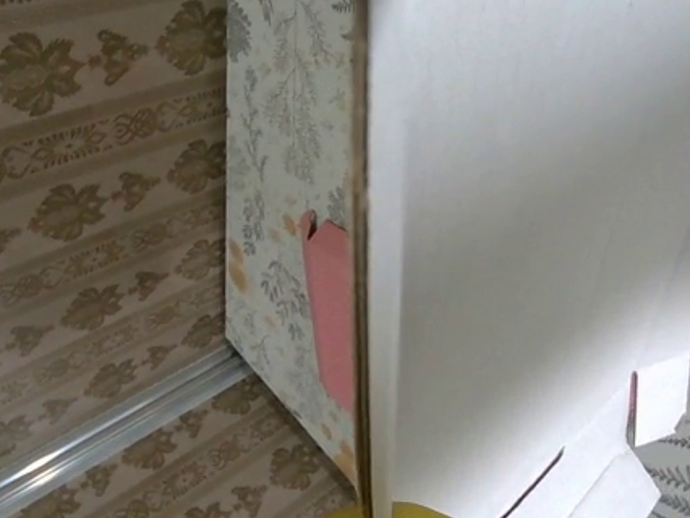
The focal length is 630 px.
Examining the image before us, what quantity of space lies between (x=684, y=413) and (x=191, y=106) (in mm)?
487

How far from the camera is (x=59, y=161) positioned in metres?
0.554

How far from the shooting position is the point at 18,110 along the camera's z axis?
0.503 metres

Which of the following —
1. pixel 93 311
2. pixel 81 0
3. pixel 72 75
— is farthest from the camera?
pixel 93 311

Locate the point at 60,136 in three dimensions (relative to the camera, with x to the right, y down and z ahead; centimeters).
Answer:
(-23.6, -10.1, 54.1)

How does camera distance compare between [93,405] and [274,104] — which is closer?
[274,104]

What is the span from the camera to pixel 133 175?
0.618 m

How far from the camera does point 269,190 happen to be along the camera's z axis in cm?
61.8

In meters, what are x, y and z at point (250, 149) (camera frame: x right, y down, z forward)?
(-0.089, -0.103, 0.613)

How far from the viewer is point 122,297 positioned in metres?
0.715

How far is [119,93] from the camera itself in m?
0.552

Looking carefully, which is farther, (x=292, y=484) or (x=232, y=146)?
(x=292, y=484)

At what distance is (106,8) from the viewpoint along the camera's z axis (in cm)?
49.7

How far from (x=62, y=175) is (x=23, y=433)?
358mm

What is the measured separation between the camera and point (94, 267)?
661 millimetres

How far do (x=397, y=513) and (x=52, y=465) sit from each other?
828 mm

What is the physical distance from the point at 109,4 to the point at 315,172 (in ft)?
0.658
